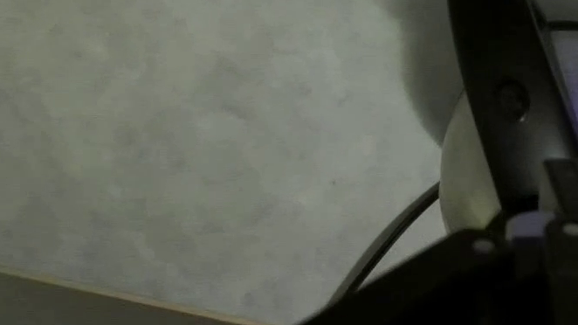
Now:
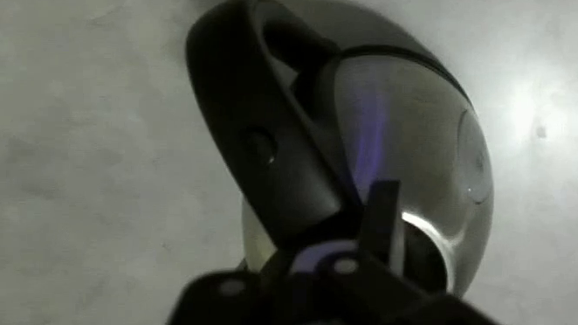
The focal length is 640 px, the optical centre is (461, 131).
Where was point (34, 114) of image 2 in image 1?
[244, 37]
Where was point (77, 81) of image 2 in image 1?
[288, 12]
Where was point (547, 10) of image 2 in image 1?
out of view
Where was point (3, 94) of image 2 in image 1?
[221, 13]
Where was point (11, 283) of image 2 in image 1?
[193, 190]
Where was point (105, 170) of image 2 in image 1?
[295, 101]
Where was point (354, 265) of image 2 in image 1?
on the gripper
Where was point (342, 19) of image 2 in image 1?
out of view
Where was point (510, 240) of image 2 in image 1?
out of view
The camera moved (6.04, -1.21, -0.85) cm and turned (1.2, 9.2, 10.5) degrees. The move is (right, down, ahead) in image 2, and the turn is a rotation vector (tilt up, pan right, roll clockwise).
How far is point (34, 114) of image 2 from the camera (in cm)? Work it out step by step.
In image 1: (244, 37)
Lens distortion: small
Without the rotation = (244, 37) rotated by (-1.2, -9.2, -10.5) degrees = (109, 98)
Disparity in x = 109 - 34 = 75 px
Pixels from centre = 109 - 461 = -352 px
Depth = (focal length * move right - pixels from centre * move ahead) / disparity = (640 * 6.04 - (-352) * (-0.85)) / 75 = (3865.6 - 299.2) / 75 = 3566.4 / 75 = 47.6 cm
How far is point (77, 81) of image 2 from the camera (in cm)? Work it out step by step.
In image 1: (288, 12)
Lens distortion: small
Without the rotation = (288, 12) rotated by (-1.2, -9.2, -10.5) degrees = (154, 64)
Disparity in x = 154 - 77 = 77 px
Pixels from centre = 154 - 461 = -307 px
Depth = (focal length * move right - pixels from centre * move ahead) / disparity = (640 * 6.04 - (-307) * (-0.85)) / 77 = (3865.6 - 260.95) / 77 = 3604.65 / 77 = 46.8 cm
